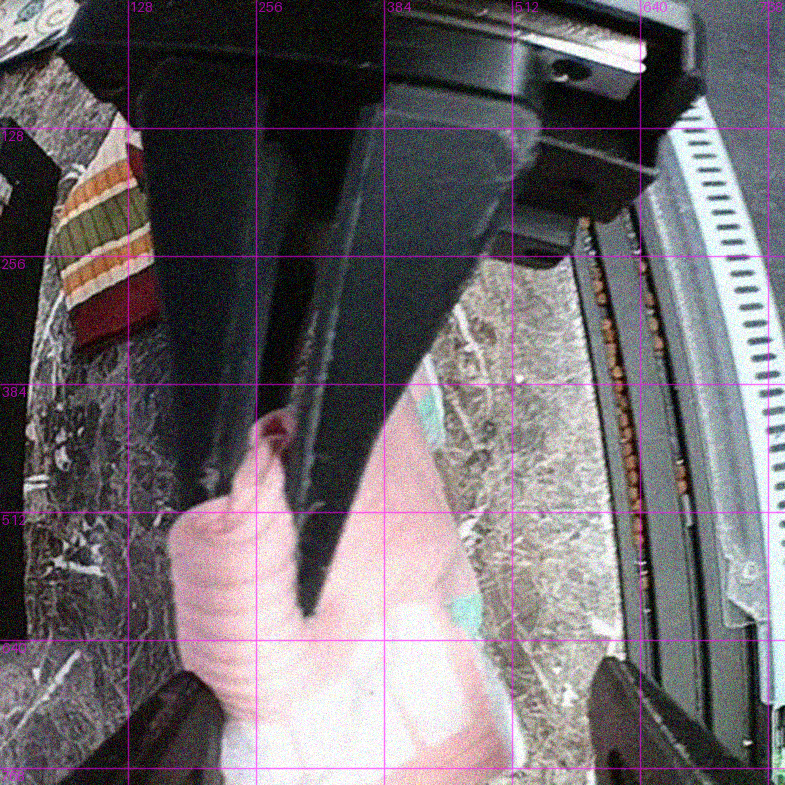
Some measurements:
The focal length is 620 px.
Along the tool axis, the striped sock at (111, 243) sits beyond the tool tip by 328 millimeters.
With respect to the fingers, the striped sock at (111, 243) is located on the left.
